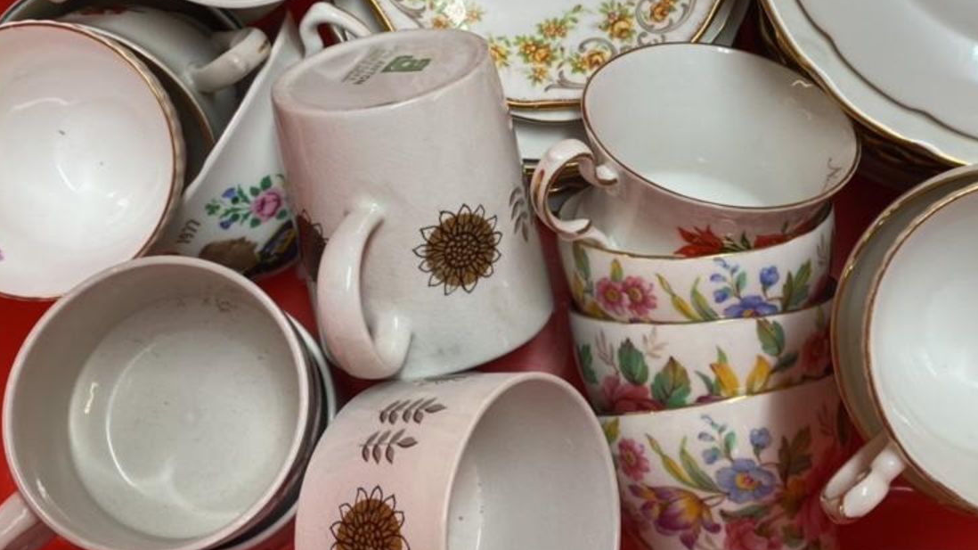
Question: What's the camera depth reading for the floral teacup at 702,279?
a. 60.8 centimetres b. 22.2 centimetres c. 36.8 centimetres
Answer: c. 36.8 centimetres

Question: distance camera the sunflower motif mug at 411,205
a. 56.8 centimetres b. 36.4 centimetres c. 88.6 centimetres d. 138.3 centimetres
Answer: b. 36.4 centimetres

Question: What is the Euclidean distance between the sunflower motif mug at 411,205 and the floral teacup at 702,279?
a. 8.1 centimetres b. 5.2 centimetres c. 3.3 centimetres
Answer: a. 8.1 centimetres

